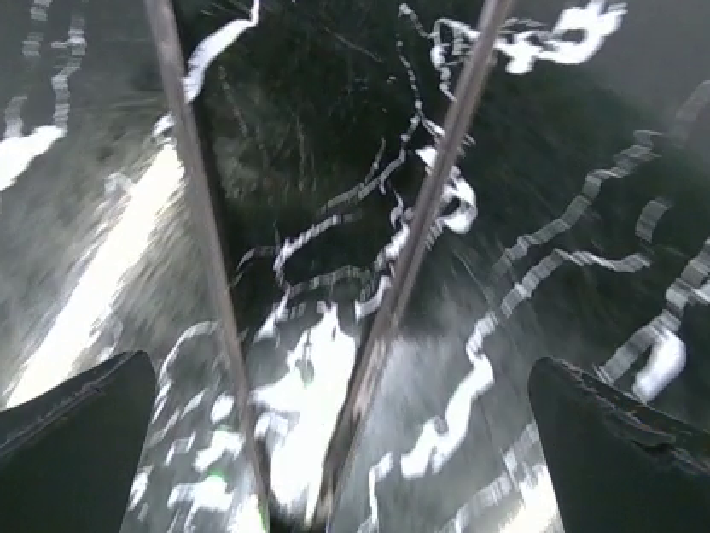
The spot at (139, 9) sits 21.9 centimetres from the camera.
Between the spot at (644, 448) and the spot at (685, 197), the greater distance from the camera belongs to the spot at (685, 197).
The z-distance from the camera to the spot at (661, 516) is 9.0 centimetres.
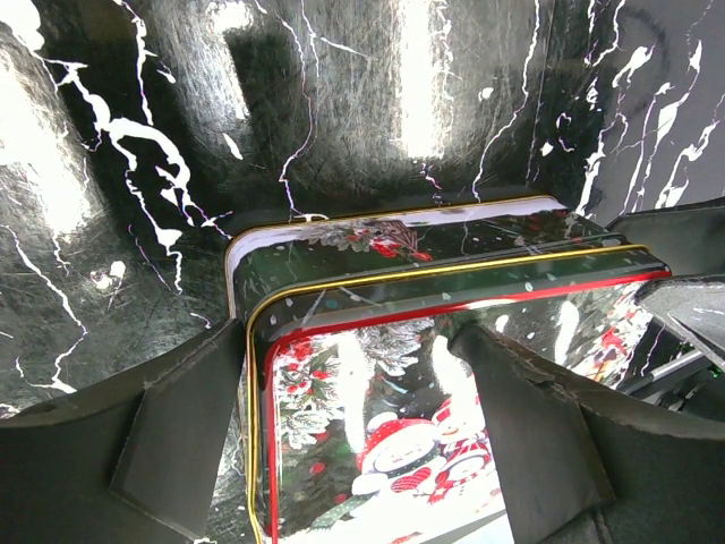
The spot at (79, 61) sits 12.0 centimetres from the camera.
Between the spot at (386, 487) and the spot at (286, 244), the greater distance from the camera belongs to the spot at (386, 487).
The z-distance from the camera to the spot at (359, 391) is 14.5 centimetres.
